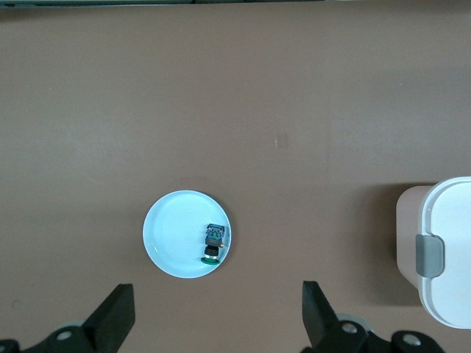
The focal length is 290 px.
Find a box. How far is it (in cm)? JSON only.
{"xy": [449, 250], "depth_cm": 42.5}
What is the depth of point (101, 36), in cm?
59.7
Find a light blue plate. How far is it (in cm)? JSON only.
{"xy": [173, 235], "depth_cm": 60.3}
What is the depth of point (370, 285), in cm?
58.8
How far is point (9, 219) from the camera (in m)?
0.625
